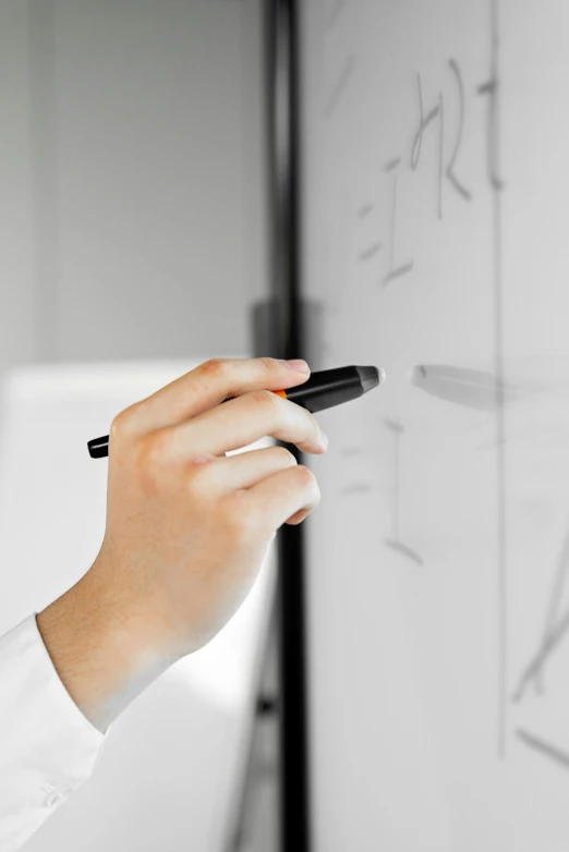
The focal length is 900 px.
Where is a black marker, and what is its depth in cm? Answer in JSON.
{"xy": [305, 393], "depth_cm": 43.9}
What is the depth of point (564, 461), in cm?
33.3
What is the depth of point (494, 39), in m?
0.365
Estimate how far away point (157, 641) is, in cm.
41.8
